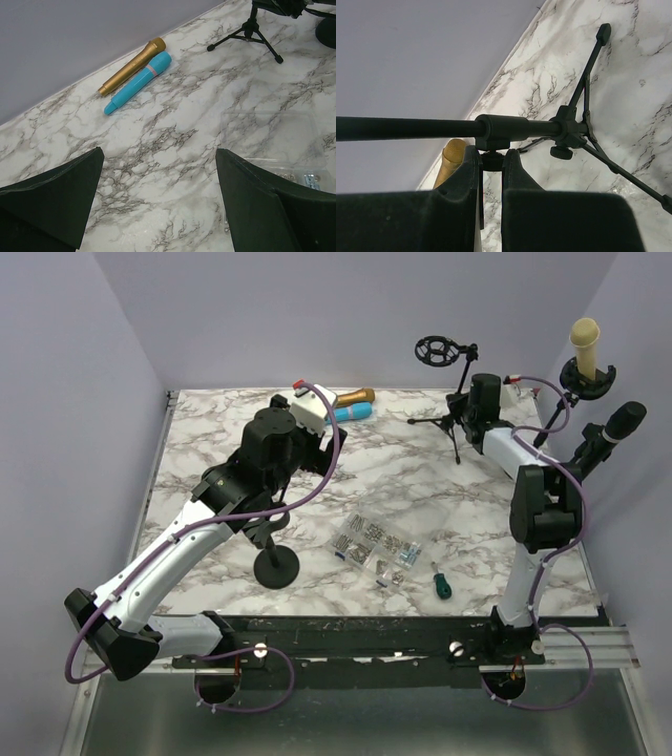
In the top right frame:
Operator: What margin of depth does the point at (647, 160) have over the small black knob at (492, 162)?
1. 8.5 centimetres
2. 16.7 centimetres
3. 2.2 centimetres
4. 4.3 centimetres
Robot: 1
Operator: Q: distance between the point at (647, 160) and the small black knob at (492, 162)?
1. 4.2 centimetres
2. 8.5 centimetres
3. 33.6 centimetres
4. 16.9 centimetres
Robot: 4
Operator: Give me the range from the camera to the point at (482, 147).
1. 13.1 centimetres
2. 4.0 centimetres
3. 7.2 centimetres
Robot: 1
